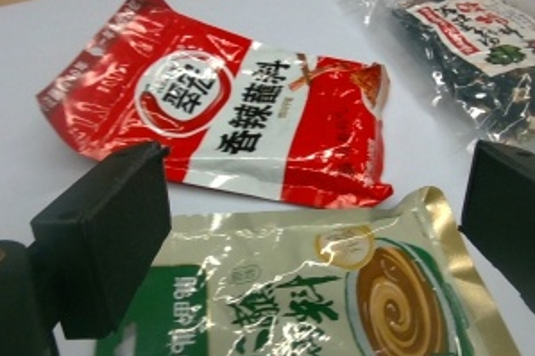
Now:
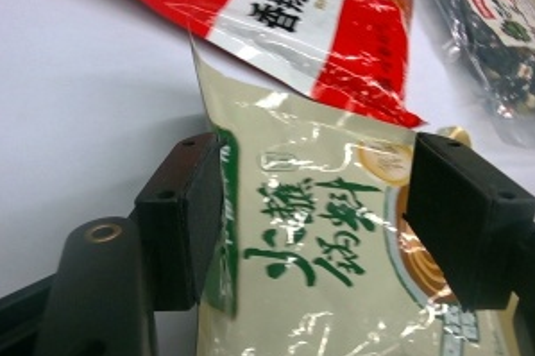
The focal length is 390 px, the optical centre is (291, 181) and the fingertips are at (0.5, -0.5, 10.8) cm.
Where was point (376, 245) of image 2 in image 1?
[341, 333]
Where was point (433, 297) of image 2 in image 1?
out of view
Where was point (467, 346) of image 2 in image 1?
out of view
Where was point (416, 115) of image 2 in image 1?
[389, 185]
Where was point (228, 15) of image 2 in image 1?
[198, 155]
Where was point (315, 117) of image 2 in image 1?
[277, 223]
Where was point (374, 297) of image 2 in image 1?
out of view
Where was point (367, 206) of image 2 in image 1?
[327, 297]
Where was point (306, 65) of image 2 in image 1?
[271, 175]
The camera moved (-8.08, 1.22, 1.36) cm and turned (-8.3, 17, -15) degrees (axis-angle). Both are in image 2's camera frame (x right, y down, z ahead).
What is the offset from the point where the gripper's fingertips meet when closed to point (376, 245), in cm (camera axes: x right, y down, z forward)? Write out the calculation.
In image 1: (341, 333)
Lens distortion: small
Without the rotation = (341, 333) rotated by (8.3, -17, 15) degrees = (193, 266)
Parallax in x = 193 - 376 = -183 px
Pixels from centre = 193 - 291 = -98 px
Depth = (focal length * move right - pixels from centre * move ahead) / parallax = (390 * (-8.08) - (-98) * 1.36) / (-183) = (-3151.2 - (-133.28)) / (-183) = -3017.92 / (-183) = 16.5 cm
Right of the camera = (x - centre x) * depth / focal length = (376 - 291) * 16.5 / 390 = 3.6 cm
Down from the camera = (y - centre y) * depth / focal length = (245 - 181) * 16.5 / 390 = 2.7 cm
From the fingertips = (right, down, depth) - fingertips = (3.6, 2.7, 16.5) - (0.5, -0.5, 10.8) = (3.1, 3.2, 5.7) cm
Is that point where the fingertips would close? no
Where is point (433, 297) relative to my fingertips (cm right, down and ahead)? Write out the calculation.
In image 1: out of view, so can't triangulate
Estimated depth: about 16.1 cm
Right of the camera = (x - centre x) * depth / focal length = (433 - 291) * 16.1 / 390 = 5.9 cm
Down from the camera = (y - centre y) * depth / focal length = (297 - 181) * 16.1 / 390 = 4.8 cm
From the fingertips = (right, down, depth) - fingertips = (5.9, 4.8, 16.1) - (0.5, -0.5, 10.8) = (5.4, 5.3, 5.3) cm
Is that point where the fingertips would close? no
